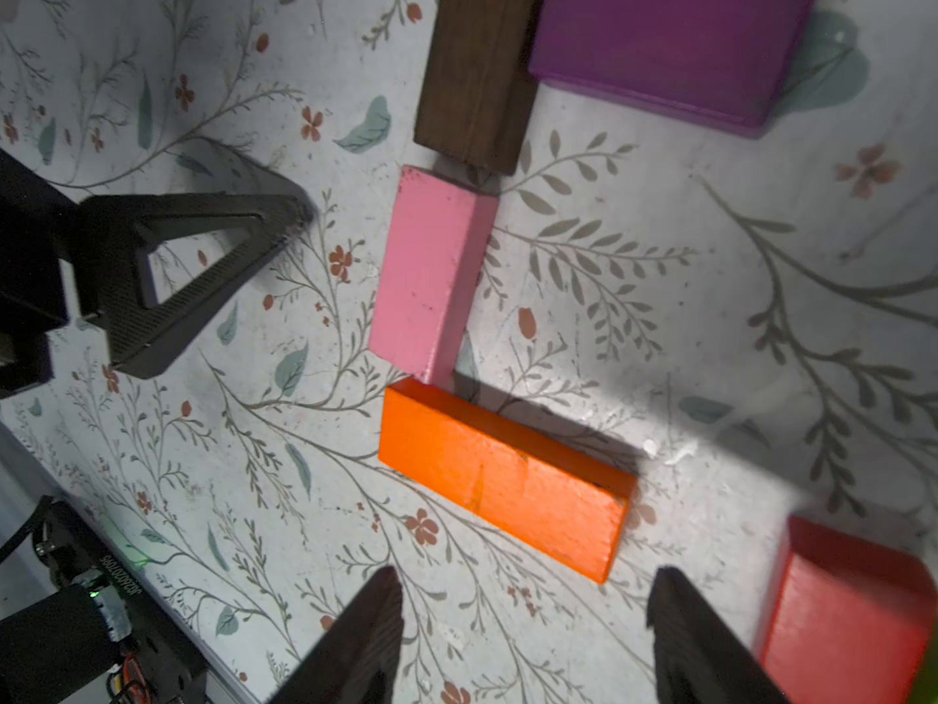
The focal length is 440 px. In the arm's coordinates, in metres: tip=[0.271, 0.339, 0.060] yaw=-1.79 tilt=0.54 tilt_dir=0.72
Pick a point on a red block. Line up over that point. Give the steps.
Red block: pixel (851, 597)
Where the gripper would land: (590, 510)
Offset right in the image ≈ 0.063 m
Offset up in the image ≈ -0.004 m
Image right, in the arm's axes = (cos(yaw), sin(yaw)) = (cos(-1.79), sin(-1.79)) = (-0.217, -0.976)
Image up, in the arm's axes = (-sin(yaw), cos(yaw)) = (0.976, -0.217)
Move = offset right × image right + offset up × image up = 0.063 × (-0.217, -0.976) + (-0.004) × (0.976, -0.217) = (-0.018, -0.061) m
Goal = tip + move = (0.271, 0.339) + (-0.018, -0.061) = (0.253, 0.278) m
Length of the move = √((-0.018)² + (-0.061)²) = 0.064 m
Lined up to begin with (within 0.02 m)? 0.064 ≥ 0.02, so no
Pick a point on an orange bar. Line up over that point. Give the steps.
Orange bar: pixel (536, 487)
Where the gripper would land: (590, 510)
Offset right in the image ≈ -0.017 m
Offset up in the image ≈ 0.003 m
Image right, in the arm's axes = (cos(yaw), sin(yaw)) = (cos(-1.79), sin(-1.79)) = (-0.217, -0.976)
Image up, in the arm's axes = (-sin(yaw), cos(yaw)) = (0.976, -0.217)
Move = offset right × image right + offset up × image up = -0.017 × (-0.217, -0.976) + 0.003 × (0.976, -0.217) = (0.007, 0.016) m
Goal = tip + move = (0.271, 0.339) + (0.007, 0.016) = (0.278, 0.355) m
Length of the move = √(0.007² + 0.016²) = 0.017 m
Lined up to begin with (within 0.02 m)? 0.017 < 0.02, so yes
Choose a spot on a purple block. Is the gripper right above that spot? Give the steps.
Purple block: pixel (667, 32)
Where the gripper would land: (590, 510)
Offset right in the image ≈ 0.017 m
Offset up in the image ≈ 0.113 m
Image right, in the arm's axes = (cos(yaw), sin(yaw)) = (cos(-1.79), sin(-1.79)) = (-0.217, -0.976)
Image up, in the arm's axes = (-sin(yaw), cos(yaw)) = (0.976, -0.217)
Move = offset right × image right + offset up × image up = 0.017 × (-0.217, -0.976) + 0.113 × (0.976, -0.217) = (0.107, -0.041) m
Goal = tip + move = (0.271, 0.339) + (0.107, -0.041) = (0.378, 0.298) m
Length of the move = √(0.107² + (-0.041)²) = 0.115 m
Lined up (within 0.02 m)? 0.115 ≥ 0.02, so no
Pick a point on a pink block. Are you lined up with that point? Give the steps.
Pink block: pixel (444, 216)
Where the gripper would land: (590, 510)
Offset right in the image ≈ -0.046 m
Offset up in the image ≈ 0.079 m
Image right, in the arm's axes = (cos(yaw), sin(yaw)) = (cos(-1.79), sin(-1.79)) = (-0.217, -0.976)
Image up, in the arm's axes = (-sin(yaw), cos(yaw)) = (0.976, -0.217)
Move = offset right × image right + offset up × image up = -0.046 × (-0.217, -0.976) + 0.079 × (0.976, -0.217) = (0.087, 0.028) m
Goal = tip + move = (0.271, 0.339) + (0.087, 0.028) = (0.358, 0.367) m
Length of the move = √(0.087² + 0.028²) = 0.091 m
Lined up (within 0.02 m)? 0.091 ≥ 0.02, so no
